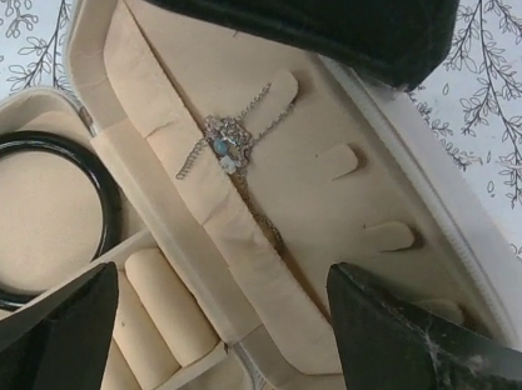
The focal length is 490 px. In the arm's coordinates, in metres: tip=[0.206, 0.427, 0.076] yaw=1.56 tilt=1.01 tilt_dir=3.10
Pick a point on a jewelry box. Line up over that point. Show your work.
Jewelry box: pixel (244, 210)
Going straight down, the gripper lands at: (219, 275)
Error right in the image ≈ 0.008 m
Error up in the image ≈ 0.021 m
Image right, in the arm's axes = (cos(yaw), sin(yaw)) = (cos(1.56), sin(1.56)) = (0.011, 1.000)
Image up, in the arm's axes = (-sin(yaw), cos(yaw)) = (-1.000, 0.011)
Move = error right · image right + error up · image up = 0.008 · (0.011, 1.000) + 0.021 · (-1.000, 0.011) = (-0.021, 0.008) m
Target = tip + move = (0.206, 0.427) + (-0.021, 0.008) = (0.185, 0.435) m
Distance to move = √((-0.021)² + 0.008²) = 0.022 m
Lined up to begin with (within 0.02 m)? 0.022 ≥ 0.02, so no
